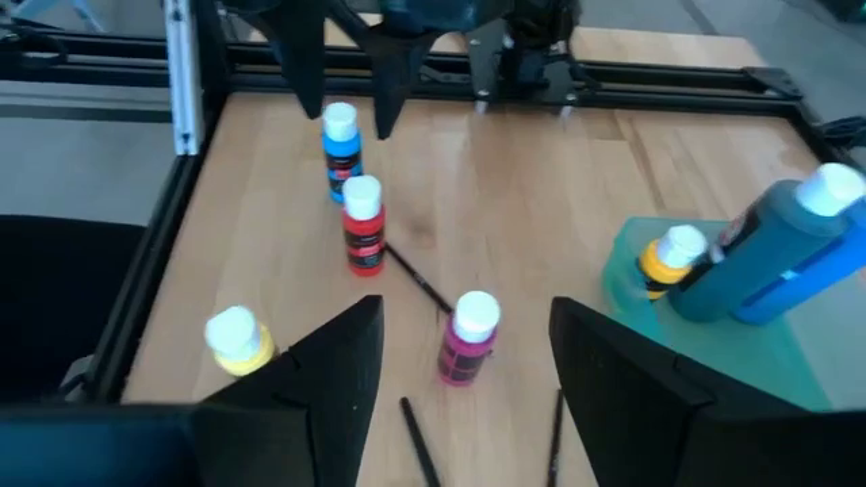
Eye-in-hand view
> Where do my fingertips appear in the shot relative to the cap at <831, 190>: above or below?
Below.
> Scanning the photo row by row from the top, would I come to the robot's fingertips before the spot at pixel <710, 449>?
Yes.
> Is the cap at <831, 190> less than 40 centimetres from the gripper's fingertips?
Yes.
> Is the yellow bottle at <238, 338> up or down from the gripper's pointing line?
down
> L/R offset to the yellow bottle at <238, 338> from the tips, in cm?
11.8 to the left
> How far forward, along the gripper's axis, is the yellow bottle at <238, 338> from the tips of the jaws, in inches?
4.5
